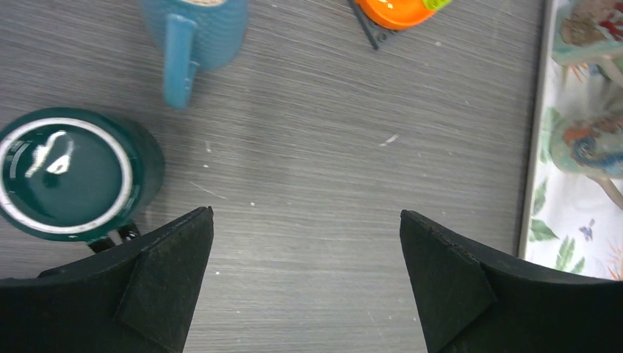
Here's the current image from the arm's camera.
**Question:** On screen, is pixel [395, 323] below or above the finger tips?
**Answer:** Below.

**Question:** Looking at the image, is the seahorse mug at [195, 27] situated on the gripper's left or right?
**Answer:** Left.

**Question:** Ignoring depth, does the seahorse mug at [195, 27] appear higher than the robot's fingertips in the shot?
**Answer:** Yes.

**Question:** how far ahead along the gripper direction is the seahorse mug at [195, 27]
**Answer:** 0.115 m.

